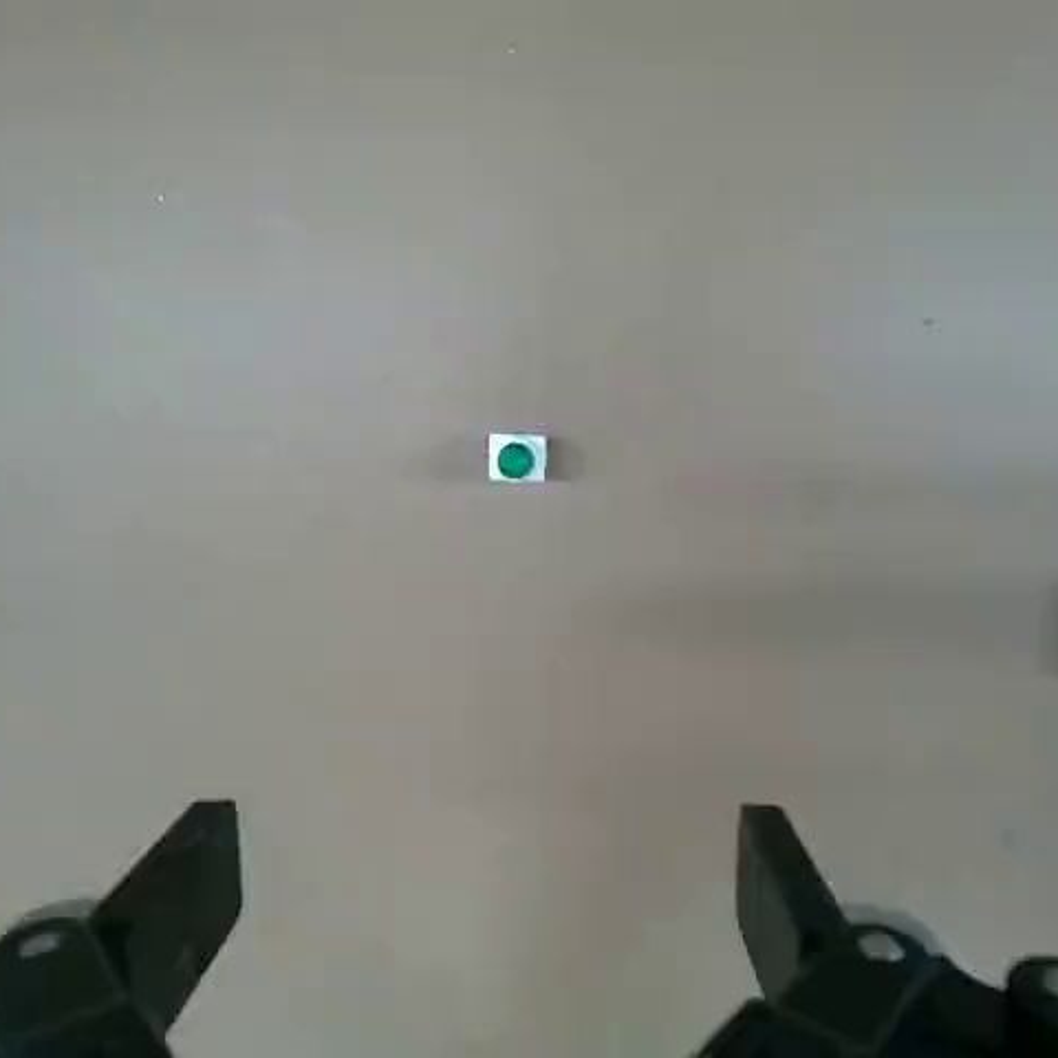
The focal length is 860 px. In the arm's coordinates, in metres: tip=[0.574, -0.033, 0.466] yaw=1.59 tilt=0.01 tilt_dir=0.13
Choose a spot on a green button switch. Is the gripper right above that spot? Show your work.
Green button switch: at (516, 459)
Where the gripper would land: (537, 521)
Gap right in the picture ≈ -0.012 m
Gap up in the picture ≈ 0.046 m
Picture right, in the arm's axes = (cos(yaw), sin(yaw)) = (cos(1.59), sin(1.59)) = (-0.019, 1.000)
Picture up, in the arm's axes = (-sin(yaw), cos(yaw)) = (-1.000, -0.019)
Move = gap right × picture right + gap up × picture up = -0.012 × (-0.019, 1.000) + 0.046 × (-1.000, -0.019) = (-0.046, -0.013) m
Goal = tip + move = (0.574, -0.033) + (-0.046, -0.013) = (0.528, -0.046) m
Distance to move = √((-0.046)² + (-0.013)²) = 0.048 m
Lined up (within 0.02 m)? 0.048 ≥ 0.02, so no
